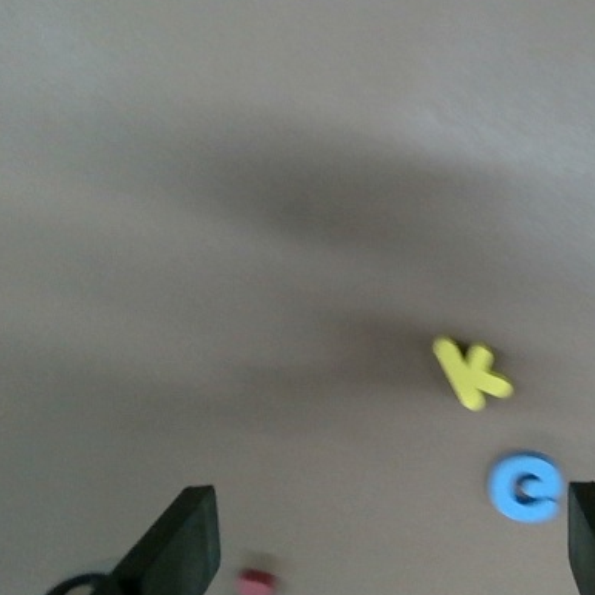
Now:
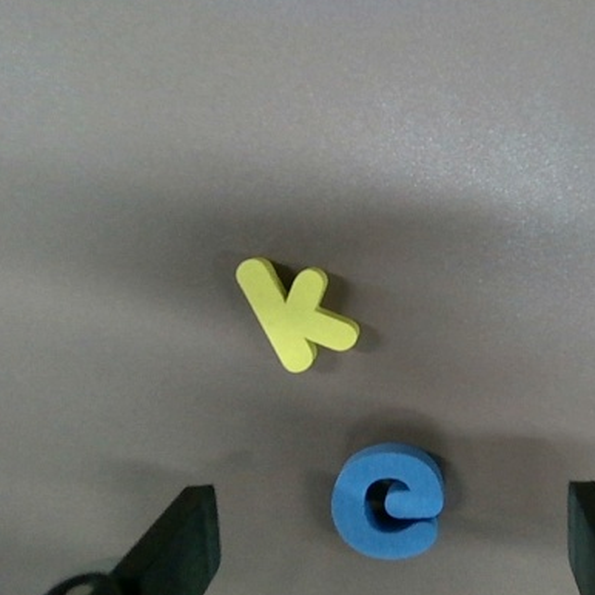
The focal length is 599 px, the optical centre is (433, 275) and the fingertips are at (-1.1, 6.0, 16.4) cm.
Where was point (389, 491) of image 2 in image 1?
[529, 481]
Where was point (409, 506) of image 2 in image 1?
[540, 490]
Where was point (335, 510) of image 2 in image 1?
[493, 492]
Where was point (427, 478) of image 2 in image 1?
[553, 474]
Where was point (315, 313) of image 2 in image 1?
[484, 373]
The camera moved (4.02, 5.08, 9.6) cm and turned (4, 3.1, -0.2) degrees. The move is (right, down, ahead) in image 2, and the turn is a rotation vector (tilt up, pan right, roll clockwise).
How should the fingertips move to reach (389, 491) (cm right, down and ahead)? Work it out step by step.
Same point in image 1: (529, 481)
Lens distortion: small
Without the rotation = (529, 481) rotated by (-4, -3.1, 0.2) degrees = (497, 528)
Shift in x = 497 - 389 = 108 px
Pixels from centre = 497 - 433 = 64 px
Depth = (focal length * move right - pixels from centre * move ahead) / shift = (599 * 4.02 - 64 * 9.6) / 108 = (2407.98 - 614.4) / 108 = 1793.58 / 108 = 16.6 cm
Right of the camera = (x - centre x) * depth / focal length = (389 - 433) * 16.6 / 599 = -1.2 cm
Down from the camera = (y - centre y) * depth / focal length = (491 - 275) * 16.6 / 599 = 6.0 cm
Offset = (right, down, depth) - fingertips = (-1.2, 6.0, 16.6) - (-1.1, 6.0, 16.4) = (-0.1, 0.0, 0.2) cm
Between the fingers? yes
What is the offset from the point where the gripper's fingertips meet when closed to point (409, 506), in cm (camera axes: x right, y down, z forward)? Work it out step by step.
Same point in image 1: (540, 490)
Lens distortion: small
Without the rotation = (540, 490) rotated by (-4, -3.1, 0.2) degrees = (509, 537)
Shift in x = 509 - 409 = 100 px
Pixels from centre = 509 - 433 = 76 px
Depth = (focal length * move right - pixels from centre * move ahead) / shift = (599 * 4.02 - 76 * 9.6) / 100 = (2407.98 - 729.6) / 100 = 1678.38 / 100 = 16.8 cm
Right of the camera = (x - centre x) * depth / focal length = (409 - 433) * 16.8 / 599 = -0.7 cm
Down from the camera = (y - centre y) * depth / focal length = (506 - 275) * 16.8 / 599 = 6.5 cm
Offset = (right, down, depth) - fingertips = (-0.7, 6.5, 16.8) - (-1.1, 6.0, 16.4) = (0.4, 0.5, 0.4) cm
Between the fingers? yes
